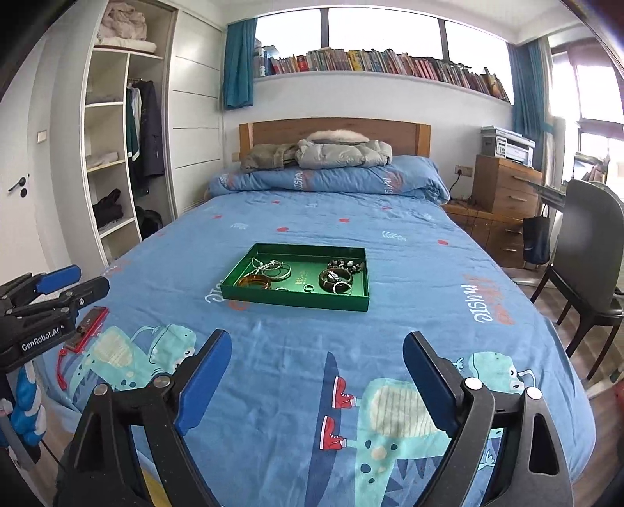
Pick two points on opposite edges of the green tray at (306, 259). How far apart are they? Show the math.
Physical size ≈ 31.3 cm
Edge pixels: (231, 271), (367, 280)
Size in pixels = √((367 - 231)² + (280 - 271)²) = 136 px
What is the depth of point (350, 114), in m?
1.613
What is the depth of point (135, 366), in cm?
31.0
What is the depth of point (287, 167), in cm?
144.0
